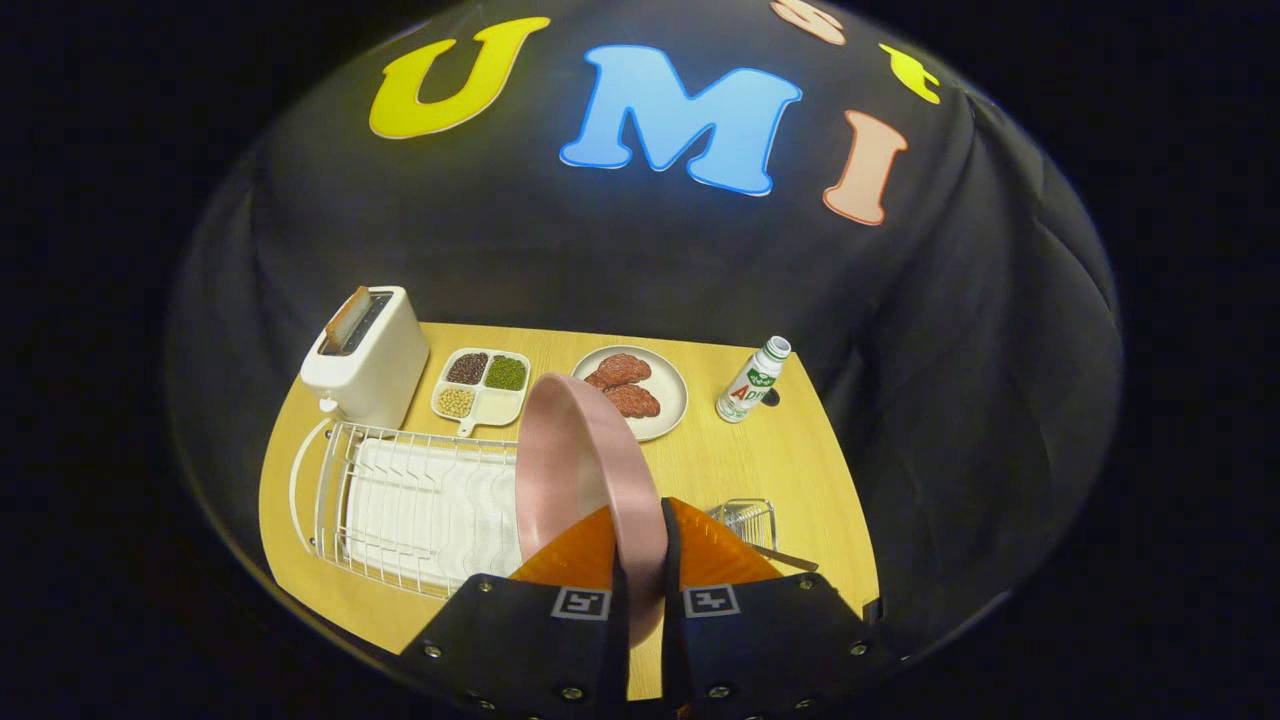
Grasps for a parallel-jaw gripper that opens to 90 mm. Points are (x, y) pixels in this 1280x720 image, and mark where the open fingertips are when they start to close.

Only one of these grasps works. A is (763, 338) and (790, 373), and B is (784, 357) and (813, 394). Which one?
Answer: A

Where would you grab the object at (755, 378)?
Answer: [[748, 351], [794, 366]]

